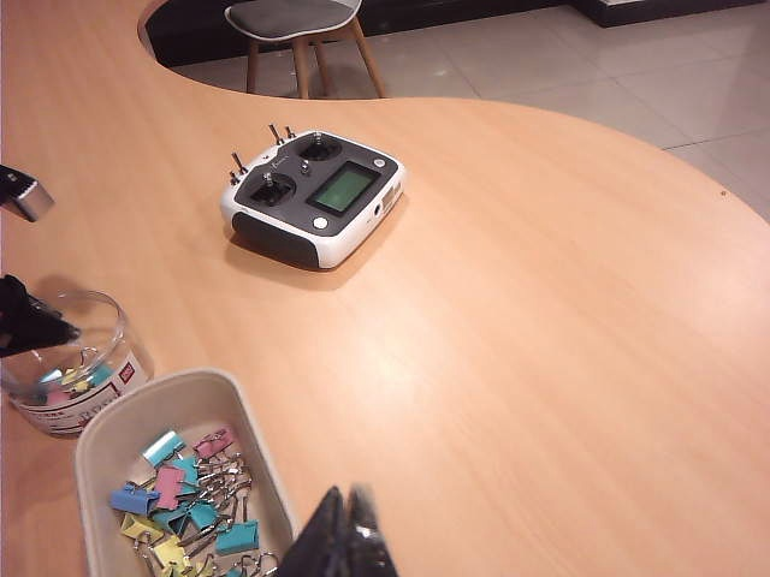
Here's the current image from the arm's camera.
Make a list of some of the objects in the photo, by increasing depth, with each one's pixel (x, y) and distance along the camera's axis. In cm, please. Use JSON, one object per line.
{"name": "colorful binder clip", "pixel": [169, 553], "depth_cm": 35.1}
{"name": "colorful binder clip", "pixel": [134, 499], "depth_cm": 35.5}
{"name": "colorful binder clip", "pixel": [240, 537], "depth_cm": 35.6}
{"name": "colorful binder clip", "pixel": [134, 525], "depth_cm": 35.8}
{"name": "colorful binder clip", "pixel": [175, 522], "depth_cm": 36.2}
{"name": "colorful binder clip", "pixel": [202, 515], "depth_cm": 36.6}
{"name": "colorful binder clip", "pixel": [169, 480], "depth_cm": 37.4}
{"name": "colorful binder clip", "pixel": [188, 464], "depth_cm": 38.8}
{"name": "clear plastic jar", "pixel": [58, 390], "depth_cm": 39.7}
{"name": "colorful binder clip", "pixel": [55, 397], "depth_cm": 40.0}
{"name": "colorful binder clip", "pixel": [170, 442], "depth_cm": 40.6}
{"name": "colorful binder clip", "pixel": [212, 444], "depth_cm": 40.8}
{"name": "colorful binder clip", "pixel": [102, 373], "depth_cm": 41.2}
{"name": "beige plastic tray", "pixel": [195, 403], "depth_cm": 41.7}
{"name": "white remote controller", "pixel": [311, 198], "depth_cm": 56.4}

